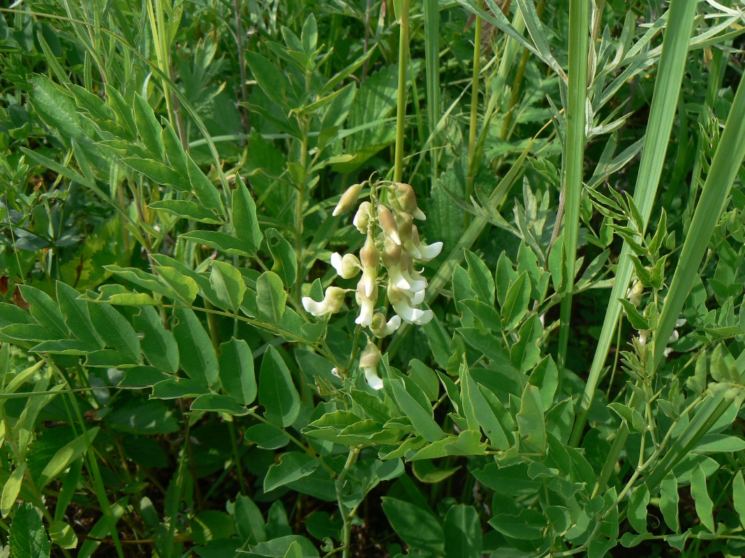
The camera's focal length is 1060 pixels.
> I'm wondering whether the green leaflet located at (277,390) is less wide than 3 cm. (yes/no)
yes
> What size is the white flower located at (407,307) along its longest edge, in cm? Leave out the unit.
1.8
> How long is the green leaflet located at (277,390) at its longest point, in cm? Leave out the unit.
3.2
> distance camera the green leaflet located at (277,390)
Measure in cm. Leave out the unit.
42.3
